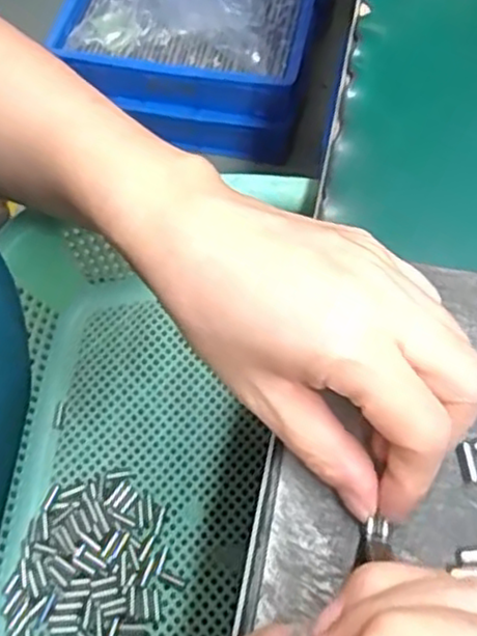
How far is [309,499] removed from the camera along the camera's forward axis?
0.892 ft

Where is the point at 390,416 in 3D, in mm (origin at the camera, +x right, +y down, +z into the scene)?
(46, 28, 233)

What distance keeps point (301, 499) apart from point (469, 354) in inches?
3.07

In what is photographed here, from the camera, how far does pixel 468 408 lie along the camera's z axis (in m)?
0.242

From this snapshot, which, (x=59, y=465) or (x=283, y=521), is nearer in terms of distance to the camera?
(x=283, y=521)

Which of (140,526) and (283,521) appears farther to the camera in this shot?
(140,526)

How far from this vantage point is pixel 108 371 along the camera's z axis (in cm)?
43.7

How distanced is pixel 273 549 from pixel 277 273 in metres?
0.094

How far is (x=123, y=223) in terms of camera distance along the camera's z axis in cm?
25.9

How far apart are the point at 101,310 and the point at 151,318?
0.104 ft

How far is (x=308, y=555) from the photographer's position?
0.265 m

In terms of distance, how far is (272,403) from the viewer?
0.249 metres

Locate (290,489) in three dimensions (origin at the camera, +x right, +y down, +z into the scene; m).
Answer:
(0.018, 0.057, 0.273)

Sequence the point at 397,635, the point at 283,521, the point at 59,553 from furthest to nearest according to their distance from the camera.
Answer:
the point at 59,553
the point at 283,521
the point at 397,635

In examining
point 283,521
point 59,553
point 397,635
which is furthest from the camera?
point 59,553

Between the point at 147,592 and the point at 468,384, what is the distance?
0.220m

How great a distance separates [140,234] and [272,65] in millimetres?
894

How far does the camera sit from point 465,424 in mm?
243

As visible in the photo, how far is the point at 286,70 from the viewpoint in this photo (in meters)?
1.042

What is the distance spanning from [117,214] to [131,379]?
0.189 meters

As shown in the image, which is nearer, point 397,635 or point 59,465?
point 397,635

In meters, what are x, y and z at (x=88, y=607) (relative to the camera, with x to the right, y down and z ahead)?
(-0.073, 0.134, 0.389)

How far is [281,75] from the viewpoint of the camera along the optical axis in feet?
3.430
